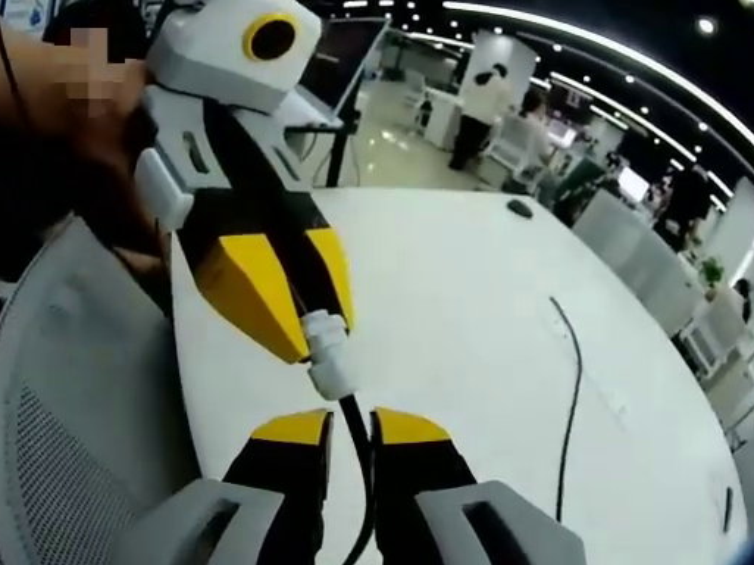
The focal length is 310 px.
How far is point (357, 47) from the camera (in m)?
0.524
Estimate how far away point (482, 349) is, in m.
0.405
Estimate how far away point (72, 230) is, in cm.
21.2
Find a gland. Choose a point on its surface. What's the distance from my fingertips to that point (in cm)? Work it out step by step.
Where the fingertips would meet: at (347, 401), depth ≈ 12.5 cm
Gland: at (328, 352), depth ≈ 10.6 cm
Forward = object depth - fingertip depth = 10.6 - 12.5 = -1.9 cm
Right of the fingertips ≈ -0.8 cm
Down from the fingertips ≈ -2.9 cm
Total distance = √(forward² + right² + down²) = √((-1.9)² + (-0.8)² + (-2.9)²) = 3.6 cm
